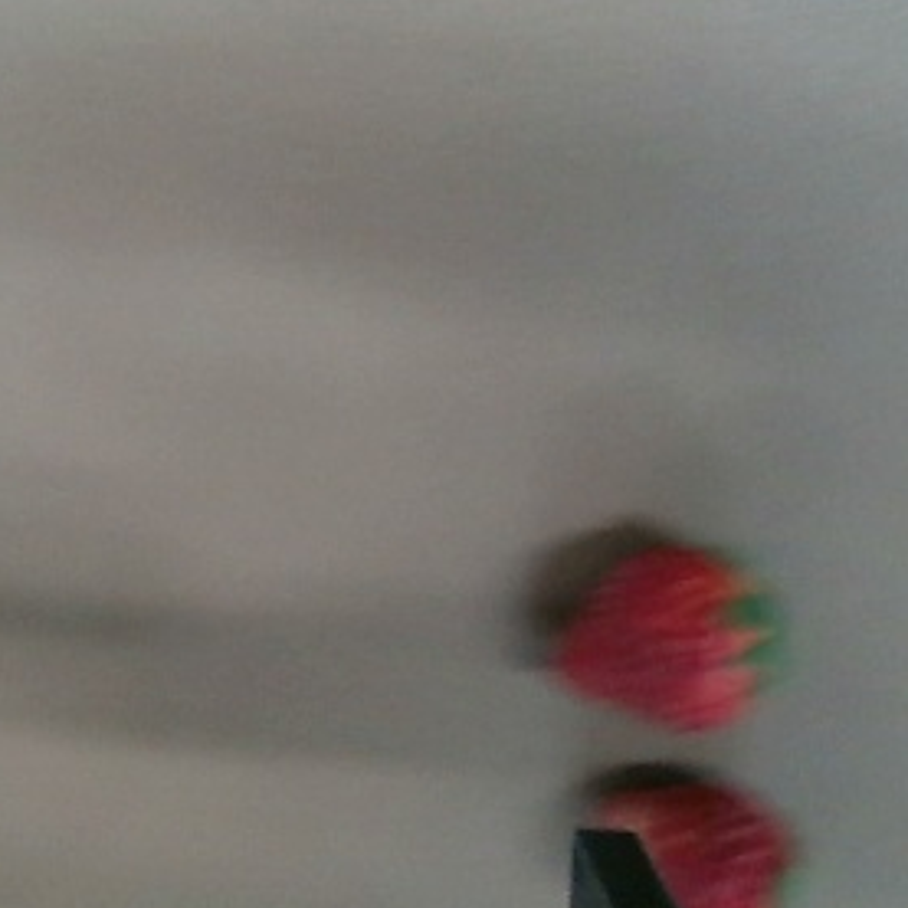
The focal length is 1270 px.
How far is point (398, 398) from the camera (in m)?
0.214
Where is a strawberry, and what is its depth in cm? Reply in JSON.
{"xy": [673, 637], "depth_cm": 20.9}
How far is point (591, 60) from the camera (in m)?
0.198
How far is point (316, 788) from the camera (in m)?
0.239
